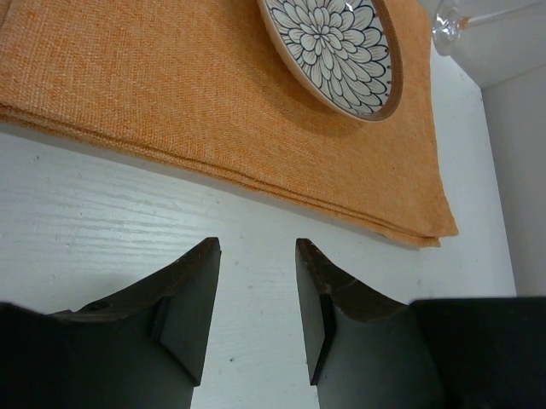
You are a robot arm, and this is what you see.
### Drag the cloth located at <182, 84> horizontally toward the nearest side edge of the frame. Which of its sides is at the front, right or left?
Left.

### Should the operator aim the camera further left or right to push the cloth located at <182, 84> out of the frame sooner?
Right.

